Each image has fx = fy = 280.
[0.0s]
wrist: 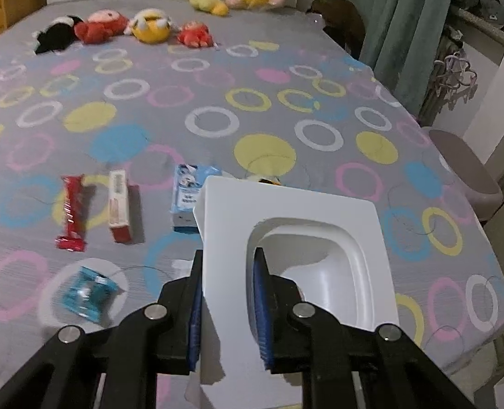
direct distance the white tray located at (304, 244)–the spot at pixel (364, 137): 55 cm
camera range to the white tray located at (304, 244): 12 cm
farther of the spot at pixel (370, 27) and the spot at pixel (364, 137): the spot at pixel (370, 27)
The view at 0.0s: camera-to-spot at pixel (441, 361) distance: 28 cm
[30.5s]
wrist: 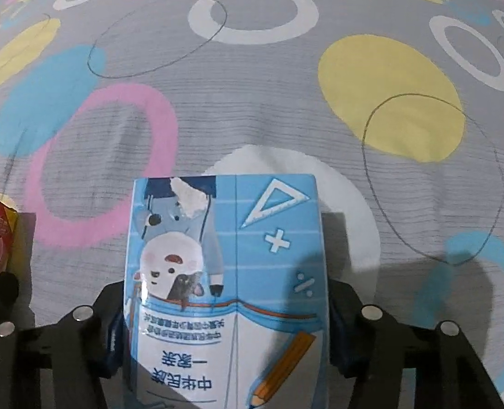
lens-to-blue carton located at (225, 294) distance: 8 cm
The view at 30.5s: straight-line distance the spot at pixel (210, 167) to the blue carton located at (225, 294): 8 cm
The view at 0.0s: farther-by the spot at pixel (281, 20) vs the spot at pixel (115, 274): 95 cm
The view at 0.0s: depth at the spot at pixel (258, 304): 9 cm
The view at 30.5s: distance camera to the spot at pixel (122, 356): 7 cm
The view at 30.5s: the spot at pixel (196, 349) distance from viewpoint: 7 cm
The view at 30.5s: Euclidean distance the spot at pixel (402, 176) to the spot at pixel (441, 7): 26 cm
